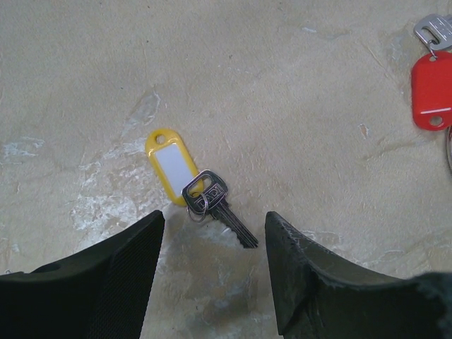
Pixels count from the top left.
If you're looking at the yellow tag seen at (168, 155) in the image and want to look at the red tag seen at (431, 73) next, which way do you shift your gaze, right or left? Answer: Right
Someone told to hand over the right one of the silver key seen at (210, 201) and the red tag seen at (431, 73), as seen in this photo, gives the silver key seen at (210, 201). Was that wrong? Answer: Yes
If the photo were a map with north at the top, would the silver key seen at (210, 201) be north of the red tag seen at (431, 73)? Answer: No
